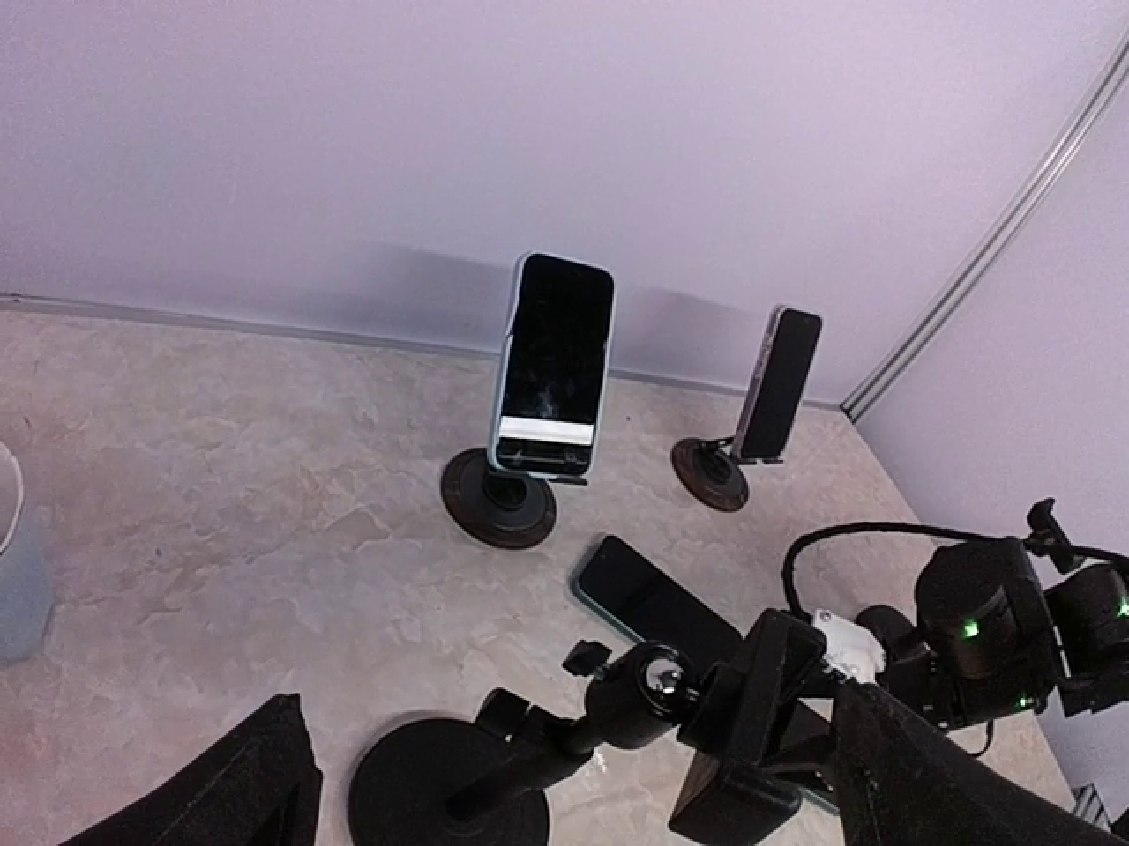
(1) What length does the black phone at 558,339 have?
Solution: About 14.6 cm.
(2) what is distance of the clamp stand at 507,510 to the camera
Solution: About 46.1 cm.
